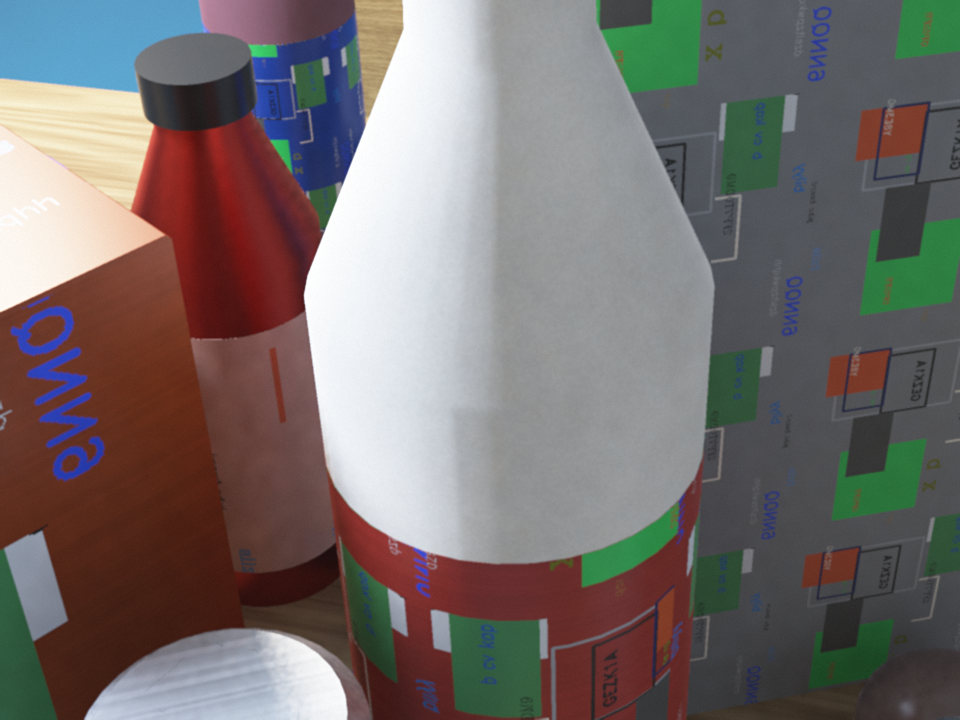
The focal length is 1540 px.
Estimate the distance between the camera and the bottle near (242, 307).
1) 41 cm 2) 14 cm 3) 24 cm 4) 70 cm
1
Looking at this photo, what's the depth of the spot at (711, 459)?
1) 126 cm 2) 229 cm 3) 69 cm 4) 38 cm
4
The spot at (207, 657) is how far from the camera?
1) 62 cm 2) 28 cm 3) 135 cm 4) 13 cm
2
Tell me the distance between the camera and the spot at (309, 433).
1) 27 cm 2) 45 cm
2
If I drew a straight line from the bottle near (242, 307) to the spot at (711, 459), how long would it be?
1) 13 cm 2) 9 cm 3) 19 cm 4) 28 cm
1
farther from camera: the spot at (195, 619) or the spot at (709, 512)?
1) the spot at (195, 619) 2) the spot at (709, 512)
2
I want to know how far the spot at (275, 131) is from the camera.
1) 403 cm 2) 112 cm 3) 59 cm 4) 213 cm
3
